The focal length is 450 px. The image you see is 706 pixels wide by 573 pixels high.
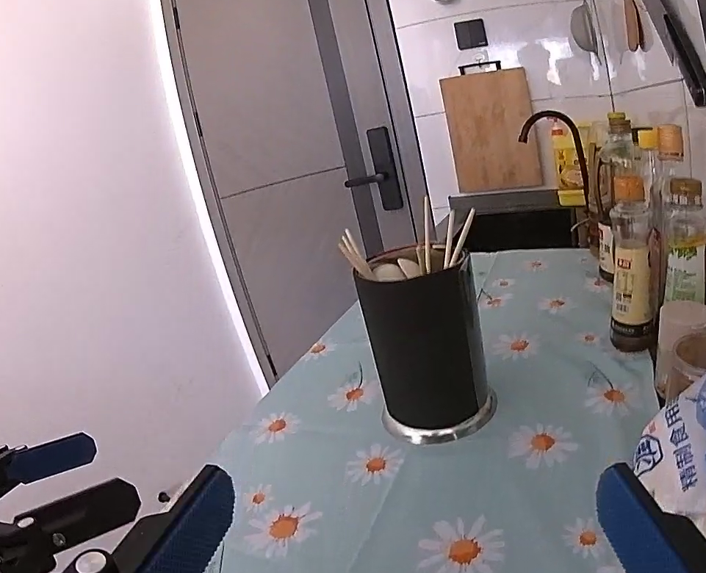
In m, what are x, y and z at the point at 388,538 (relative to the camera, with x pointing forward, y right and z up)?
(0.309, 0.024, -0.193)

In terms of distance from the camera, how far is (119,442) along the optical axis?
143.5cm

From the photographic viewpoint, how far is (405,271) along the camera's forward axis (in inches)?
16.89

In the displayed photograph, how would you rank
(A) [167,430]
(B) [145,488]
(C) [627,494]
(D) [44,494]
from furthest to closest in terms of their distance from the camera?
(A) [167,430], (B) [145,488], (D) [44,494], (C) [627,494]

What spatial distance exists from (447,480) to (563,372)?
0.196m

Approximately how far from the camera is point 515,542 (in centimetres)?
27.1

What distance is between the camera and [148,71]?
5.138 ft

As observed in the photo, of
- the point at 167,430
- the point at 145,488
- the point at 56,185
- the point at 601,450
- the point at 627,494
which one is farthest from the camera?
the point at 167,430

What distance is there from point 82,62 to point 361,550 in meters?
1.774

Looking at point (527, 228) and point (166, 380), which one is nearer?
point (527, 228)

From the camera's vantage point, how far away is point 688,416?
24.4 centimetres

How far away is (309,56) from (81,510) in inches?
61.14

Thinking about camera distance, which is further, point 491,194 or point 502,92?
point 491,194

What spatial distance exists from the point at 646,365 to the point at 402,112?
1.153 meters

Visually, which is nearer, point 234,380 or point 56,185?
point 56,185

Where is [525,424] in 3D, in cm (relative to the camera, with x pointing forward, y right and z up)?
(39.1, 16.3, -12.9)

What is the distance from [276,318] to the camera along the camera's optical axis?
6.296ft

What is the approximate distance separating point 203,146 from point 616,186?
64.95 inches

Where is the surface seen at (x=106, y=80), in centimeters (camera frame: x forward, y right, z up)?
(140.4, -95.4, 80.4)

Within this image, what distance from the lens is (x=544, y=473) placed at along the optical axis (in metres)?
0.326

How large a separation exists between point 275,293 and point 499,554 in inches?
65.51

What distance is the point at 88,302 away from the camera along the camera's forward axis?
54.71 inches

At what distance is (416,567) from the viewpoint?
275 millimetres
